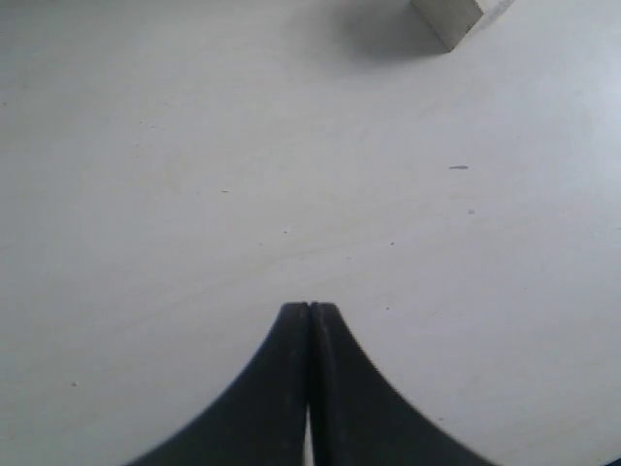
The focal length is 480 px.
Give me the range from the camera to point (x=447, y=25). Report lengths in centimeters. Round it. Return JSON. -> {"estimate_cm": 33}
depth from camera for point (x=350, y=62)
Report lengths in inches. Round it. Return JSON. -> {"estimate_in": 13}
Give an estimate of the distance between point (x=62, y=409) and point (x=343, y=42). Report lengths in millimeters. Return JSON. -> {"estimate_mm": 295}
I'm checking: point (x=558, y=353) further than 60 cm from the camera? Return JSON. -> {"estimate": false}
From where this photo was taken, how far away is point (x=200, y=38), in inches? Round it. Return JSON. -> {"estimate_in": 13}
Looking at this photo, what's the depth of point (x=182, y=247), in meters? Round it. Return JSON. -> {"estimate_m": 0.30}
